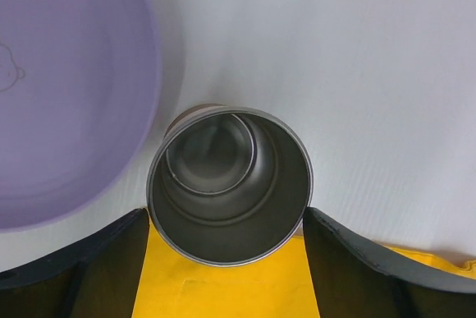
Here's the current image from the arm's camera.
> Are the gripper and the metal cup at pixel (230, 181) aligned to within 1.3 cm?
No.
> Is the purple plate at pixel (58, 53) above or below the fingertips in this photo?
Above.
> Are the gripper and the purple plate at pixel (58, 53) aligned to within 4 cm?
No.
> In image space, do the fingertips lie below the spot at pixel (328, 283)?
No.
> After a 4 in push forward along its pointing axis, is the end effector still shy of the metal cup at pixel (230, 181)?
No.
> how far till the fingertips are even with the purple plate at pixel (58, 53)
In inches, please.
3.6 in.
